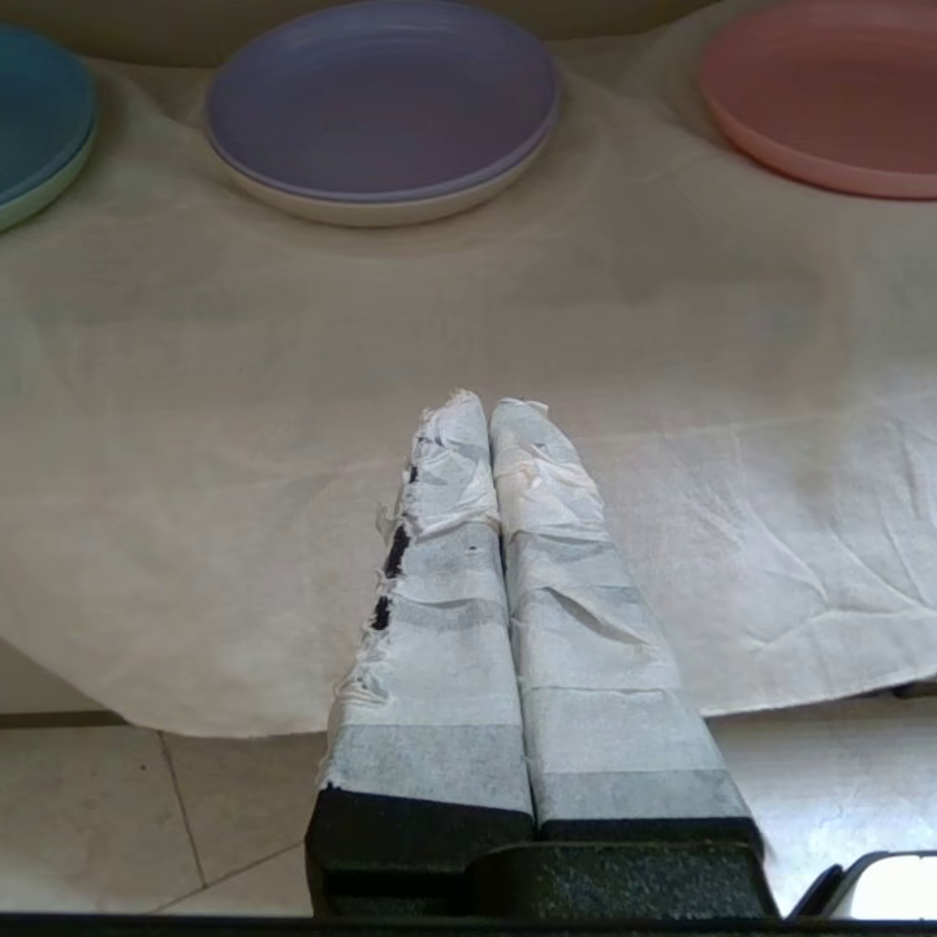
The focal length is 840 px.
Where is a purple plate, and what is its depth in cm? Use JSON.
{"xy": [383, 102], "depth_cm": 50.5}
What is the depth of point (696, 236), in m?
0.45
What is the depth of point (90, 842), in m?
0.73
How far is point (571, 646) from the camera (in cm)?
8.7
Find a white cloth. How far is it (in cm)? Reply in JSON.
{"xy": [94, 401], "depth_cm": 42.5}
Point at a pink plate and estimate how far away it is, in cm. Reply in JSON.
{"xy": [898, 99], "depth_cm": 49.0}
